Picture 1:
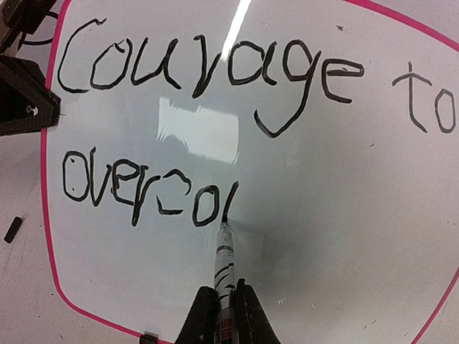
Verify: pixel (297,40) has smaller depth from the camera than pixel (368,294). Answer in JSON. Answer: {"answer": true}
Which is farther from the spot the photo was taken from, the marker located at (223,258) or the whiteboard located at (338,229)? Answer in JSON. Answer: {"answer": "whiteboard"}
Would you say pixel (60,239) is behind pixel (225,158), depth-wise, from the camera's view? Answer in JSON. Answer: {"answer": true}
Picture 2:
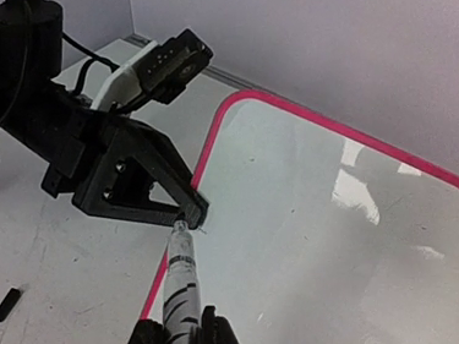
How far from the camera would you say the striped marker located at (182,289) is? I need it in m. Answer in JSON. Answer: {"answer_m": 0.107}
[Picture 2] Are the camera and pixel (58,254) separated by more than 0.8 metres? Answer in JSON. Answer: {"answer": false}
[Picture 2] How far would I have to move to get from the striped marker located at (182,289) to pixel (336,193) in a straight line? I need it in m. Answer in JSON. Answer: {"answer_m": 0.147}
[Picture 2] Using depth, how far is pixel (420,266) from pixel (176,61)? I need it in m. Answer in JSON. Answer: {"answer_m": 0.202}
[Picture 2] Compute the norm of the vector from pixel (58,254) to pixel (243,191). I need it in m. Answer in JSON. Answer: {"answer_m": 0.293}
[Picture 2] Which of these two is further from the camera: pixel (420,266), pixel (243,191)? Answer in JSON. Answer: {"answer": "pixel (243,191)"}
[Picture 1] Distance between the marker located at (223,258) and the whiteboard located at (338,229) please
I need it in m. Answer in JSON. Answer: {"answer_m": 0.075}
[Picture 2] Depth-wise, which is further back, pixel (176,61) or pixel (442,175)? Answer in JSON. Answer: {"answer": "pixel (176,61)"}
